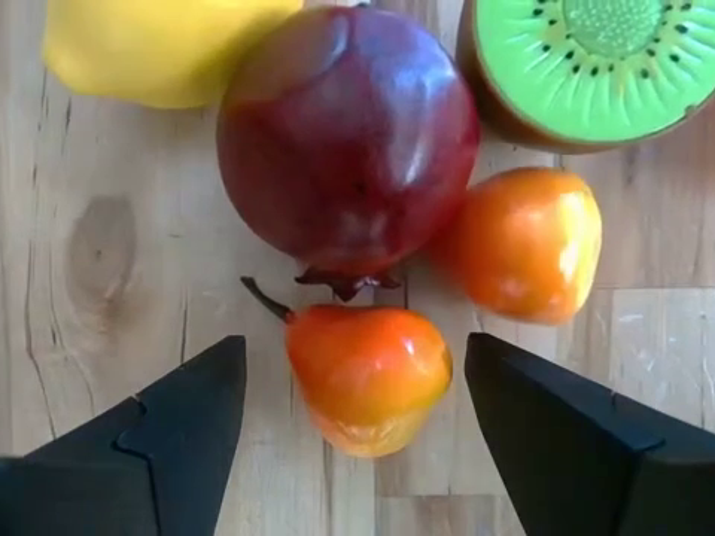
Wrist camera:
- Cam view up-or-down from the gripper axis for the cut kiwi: up
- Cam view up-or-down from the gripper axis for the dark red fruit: up
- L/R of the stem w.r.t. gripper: left
